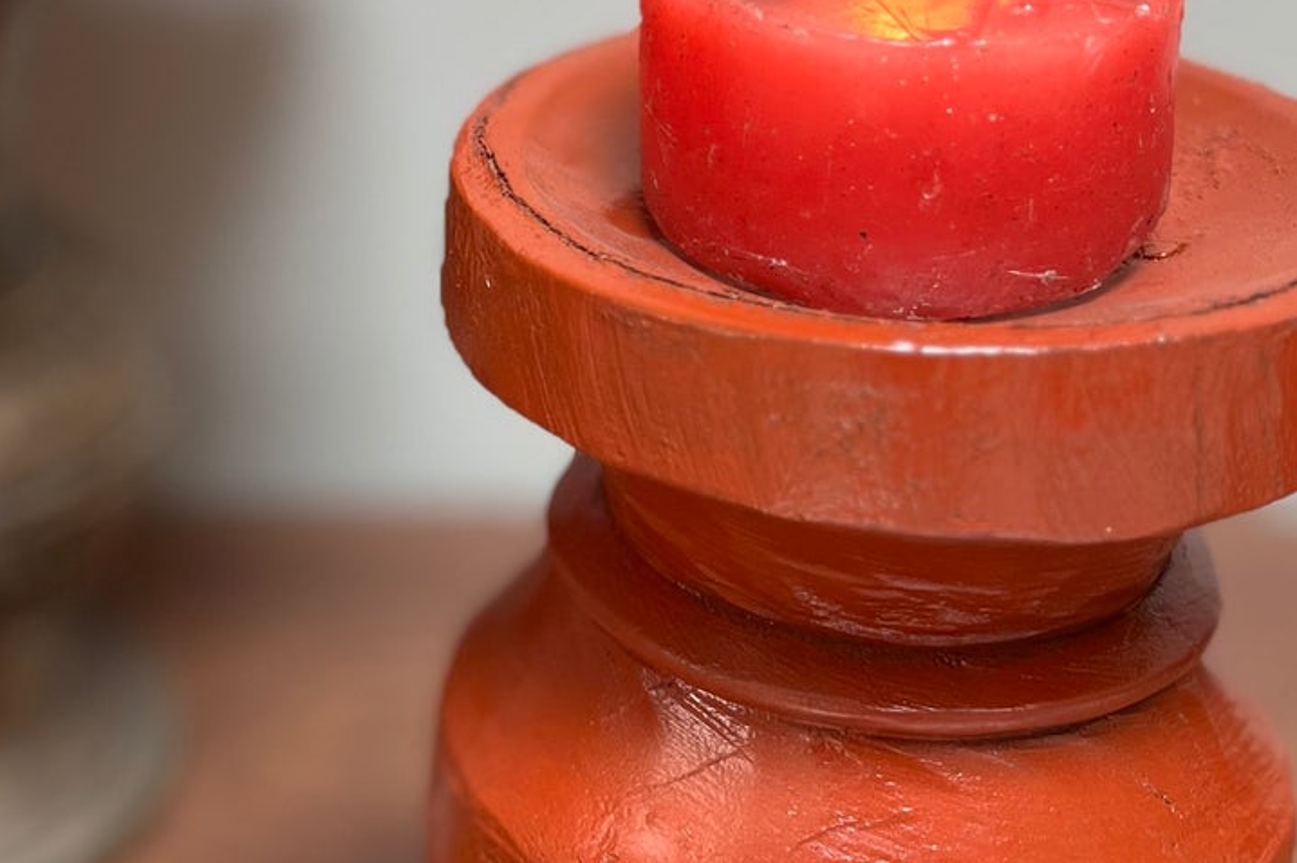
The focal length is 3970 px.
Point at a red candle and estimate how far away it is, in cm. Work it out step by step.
Position in the image: (905, 73)
Edge pixels: (640, 31), (1169, 107)
Size in the image = sqrt((1169 - 640)^2 + (107 - 31)^2) = 534 px
Physical size: about 4.7 cm
Distance = focal length * physical size / size in the image = 3970 * 4.7 / 534 = 34.9 cm
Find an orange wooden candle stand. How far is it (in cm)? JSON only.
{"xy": [871, 845], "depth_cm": 36.2}
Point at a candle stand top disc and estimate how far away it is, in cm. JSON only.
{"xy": [940, 392], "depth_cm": 33.7}
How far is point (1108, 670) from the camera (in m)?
0.371
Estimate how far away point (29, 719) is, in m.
0.507
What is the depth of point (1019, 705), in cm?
36.6
